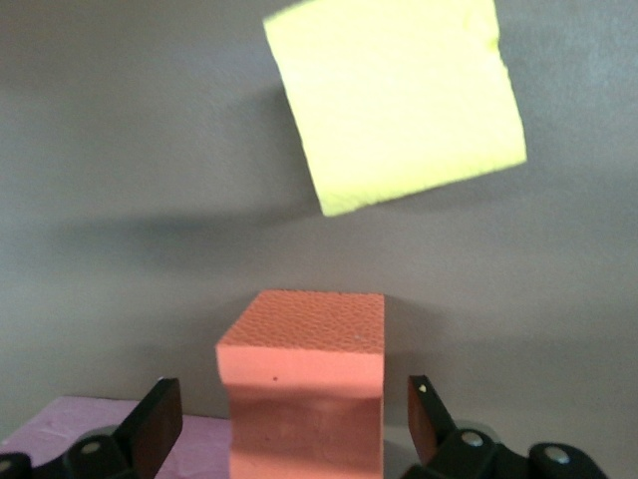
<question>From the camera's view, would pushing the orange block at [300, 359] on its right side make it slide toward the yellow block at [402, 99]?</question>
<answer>no</answer>
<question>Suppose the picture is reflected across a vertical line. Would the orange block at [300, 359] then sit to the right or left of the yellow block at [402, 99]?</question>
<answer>right</answer>
